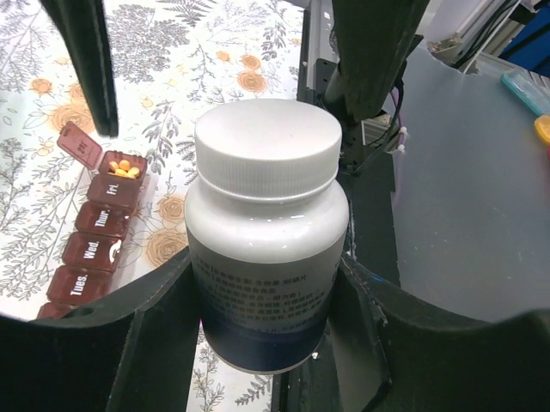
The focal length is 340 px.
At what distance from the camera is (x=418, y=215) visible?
0.417 metres

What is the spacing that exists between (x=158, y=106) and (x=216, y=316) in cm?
33.1

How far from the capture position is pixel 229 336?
0.360 ft

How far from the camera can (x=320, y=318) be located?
0.113 metres

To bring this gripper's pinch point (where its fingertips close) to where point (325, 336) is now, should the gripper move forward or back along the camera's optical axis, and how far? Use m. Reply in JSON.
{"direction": "forward", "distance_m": 0.159}

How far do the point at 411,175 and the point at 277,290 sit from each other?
41.0cm

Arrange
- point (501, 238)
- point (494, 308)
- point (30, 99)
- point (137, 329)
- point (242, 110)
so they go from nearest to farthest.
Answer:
point (137, 329), point (242, 110), point (30, 99), point (494, 308), point (501, 238)

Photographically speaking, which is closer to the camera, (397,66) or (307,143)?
(307,143)

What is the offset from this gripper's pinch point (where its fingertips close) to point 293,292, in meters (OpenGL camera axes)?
(0.008, -0.005, 0.055)

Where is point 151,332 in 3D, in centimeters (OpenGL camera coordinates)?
(-2.7, -2.9, -7.8)

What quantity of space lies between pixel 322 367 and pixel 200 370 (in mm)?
106

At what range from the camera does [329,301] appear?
0.117 metres

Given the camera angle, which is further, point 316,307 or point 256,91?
point 256,91

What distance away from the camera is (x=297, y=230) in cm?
8.6

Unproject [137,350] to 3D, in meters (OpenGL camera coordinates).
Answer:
(-0.027, -0.030, -0.070)

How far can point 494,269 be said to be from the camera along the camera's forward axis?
0.410 meters

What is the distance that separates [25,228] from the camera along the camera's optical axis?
27.7 cm

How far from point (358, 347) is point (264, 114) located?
2.66 inches

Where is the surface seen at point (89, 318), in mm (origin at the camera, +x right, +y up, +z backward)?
(-35, -21, -65)

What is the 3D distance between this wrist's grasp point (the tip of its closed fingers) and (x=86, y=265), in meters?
0.176

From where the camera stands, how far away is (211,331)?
116 millimetres

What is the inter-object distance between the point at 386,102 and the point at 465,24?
25.1cm

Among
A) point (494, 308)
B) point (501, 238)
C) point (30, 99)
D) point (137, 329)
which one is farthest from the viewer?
point (501, 238)

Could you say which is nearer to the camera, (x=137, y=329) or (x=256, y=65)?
(x=137, y=329)

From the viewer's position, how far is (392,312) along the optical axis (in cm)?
7.2

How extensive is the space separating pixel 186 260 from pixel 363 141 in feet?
1.257

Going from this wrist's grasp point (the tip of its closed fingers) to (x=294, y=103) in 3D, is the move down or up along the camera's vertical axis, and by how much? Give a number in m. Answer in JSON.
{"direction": "up", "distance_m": 0.050}
